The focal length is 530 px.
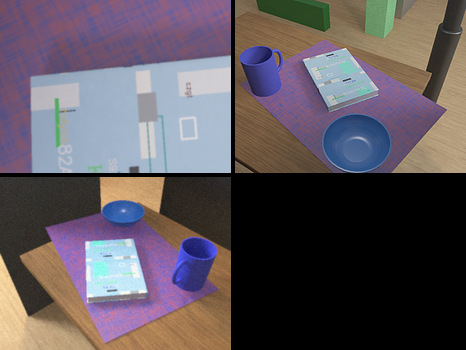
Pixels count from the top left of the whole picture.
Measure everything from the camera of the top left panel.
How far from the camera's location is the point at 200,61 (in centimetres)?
38.9

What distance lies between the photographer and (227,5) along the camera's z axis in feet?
1.375

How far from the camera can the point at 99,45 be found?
0.432 m

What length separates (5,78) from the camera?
1.446ft

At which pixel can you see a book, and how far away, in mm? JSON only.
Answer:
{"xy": [190, 169], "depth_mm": 370}
